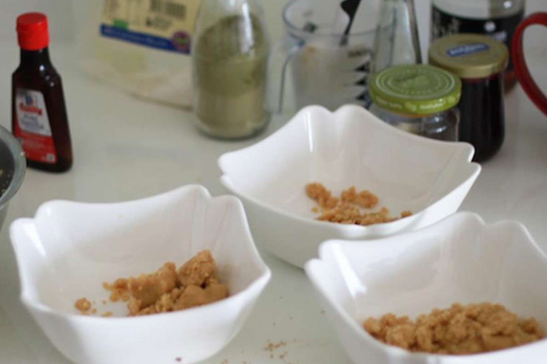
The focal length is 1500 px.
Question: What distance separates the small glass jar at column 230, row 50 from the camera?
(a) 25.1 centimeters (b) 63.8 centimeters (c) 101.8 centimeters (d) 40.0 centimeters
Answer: c

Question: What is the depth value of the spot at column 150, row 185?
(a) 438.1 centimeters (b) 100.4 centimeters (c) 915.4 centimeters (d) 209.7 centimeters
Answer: b

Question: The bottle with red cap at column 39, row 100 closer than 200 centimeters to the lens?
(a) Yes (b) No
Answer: a

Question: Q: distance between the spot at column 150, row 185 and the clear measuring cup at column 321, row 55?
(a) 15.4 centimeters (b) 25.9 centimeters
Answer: a

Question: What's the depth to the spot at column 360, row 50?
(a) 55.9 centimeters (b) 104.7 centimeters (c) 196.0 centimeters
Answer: b

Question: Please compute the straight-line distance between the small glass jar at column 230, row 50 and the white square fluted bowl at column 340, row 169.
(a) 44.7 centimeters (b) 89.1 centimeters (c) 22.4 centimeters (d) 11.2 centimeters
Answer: d

